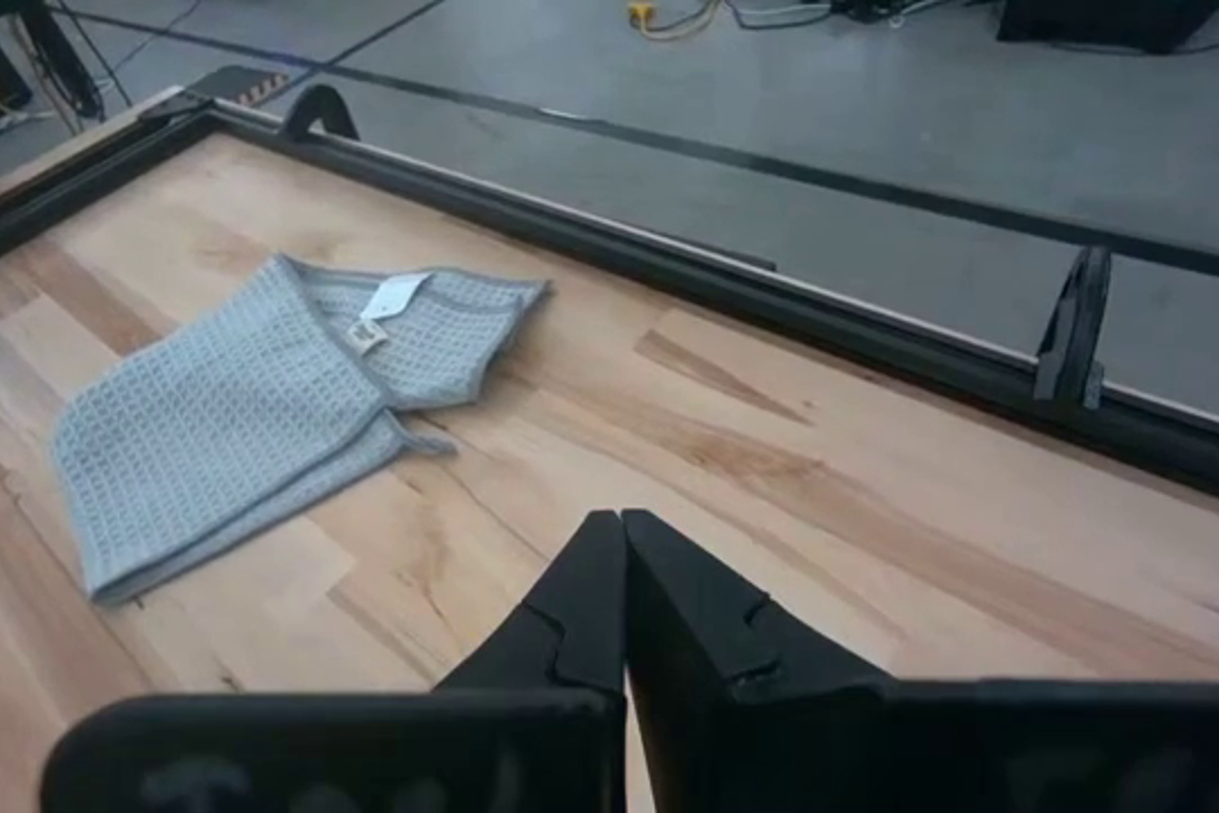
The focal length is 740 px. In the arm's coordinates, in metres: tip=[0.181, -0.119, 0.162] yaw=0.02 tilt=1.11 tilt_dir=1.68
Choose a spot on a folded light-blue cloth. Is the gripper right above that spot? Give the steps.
Folded light-blue cloth: at (272, 418)
Spot straight below the gripper: below the image
Gap right in the image ~ -0.195 m
Gap up in the image ~ 0.212 m
Image right, in the arm's axes = (cos(yaw), sin(yaw)) = (cos(0.02), sin(0.02)) = (1.000, 0.020)
Image up, in the arm's axes = (-sin(yaw), cos(yaw)) = (-0.020, 1.000)
Move = gap right * image right + gap up * image up = -0.195 * (1.000, 0.020) + 0.212 * (-0.020, 1.000) = (-0.199, 0.208) m
Target = tip + move = (0.181, -0.119) + (-0.199, 0.208) = (-0.018, 0.089) m
Length of the move = sqrt((-0.199)**2 + 0.208**2) = 0.288 m
Lined up (within 0.02 m)? 0.288 >= 0.02, so no
